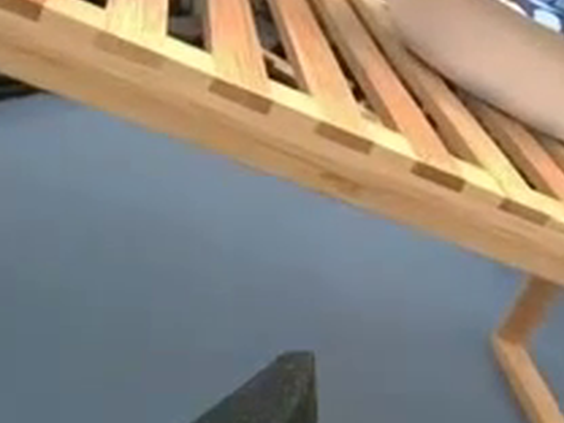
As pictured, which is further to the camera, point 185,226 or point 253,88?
point 185,226

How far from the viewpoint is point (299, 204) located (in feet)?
2.10

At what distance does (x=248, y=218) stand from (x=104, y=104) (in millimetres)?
365

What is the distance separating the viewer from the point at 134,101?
0.21 m

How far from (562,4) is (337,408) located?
8.83 inches

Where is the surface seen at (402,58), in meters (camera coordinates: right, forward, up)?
(0.047, 0.337, 0.059)

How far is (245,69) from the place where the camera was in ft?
0.76

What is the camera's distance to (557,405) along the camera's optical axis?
52.2 centimetres

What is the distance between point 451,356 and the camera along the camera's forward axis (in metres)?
0.53

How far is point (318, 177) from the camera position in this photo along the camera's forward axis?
0.761 feet

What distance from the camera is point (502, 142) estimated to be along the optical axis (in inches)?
11.99

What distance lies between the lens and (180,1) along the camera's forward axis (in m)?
0.27

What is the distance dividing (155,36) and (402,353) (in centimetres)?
32.8

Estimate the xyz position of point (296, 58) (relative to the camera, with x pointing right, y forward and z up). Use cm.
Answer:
(0.5, 26.4, 4.5)

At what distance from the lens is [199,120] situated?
0.22 metres

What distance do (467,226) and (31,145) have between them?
359mm

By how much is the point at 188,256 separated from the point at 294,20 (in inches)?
8.68

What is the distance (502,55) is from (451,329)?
28.2cm

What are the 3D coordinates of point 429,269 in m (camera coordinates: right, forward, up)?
(0.108, 0.631, -0.042)
